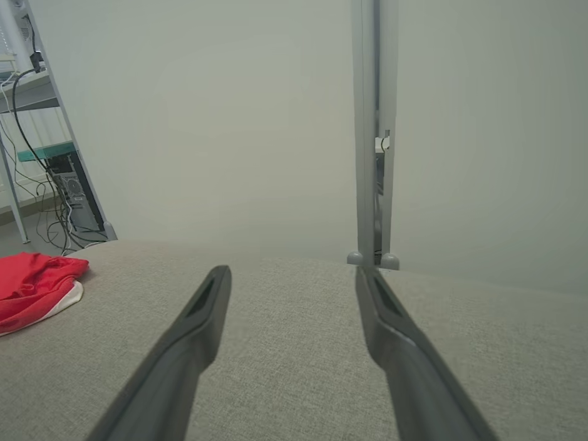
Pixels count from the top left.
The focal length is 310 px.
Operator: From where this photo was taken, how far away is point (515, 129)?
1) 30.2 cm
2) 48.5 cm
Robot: 2) 48.5 cm
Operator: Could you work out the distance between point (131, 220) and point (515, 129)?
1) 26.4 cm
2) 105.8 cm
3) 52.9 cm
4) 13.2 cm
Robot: 2) 105.8 cm
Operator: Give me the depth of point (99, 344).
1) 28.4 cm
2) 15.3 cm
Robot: 1) 28.4 cm
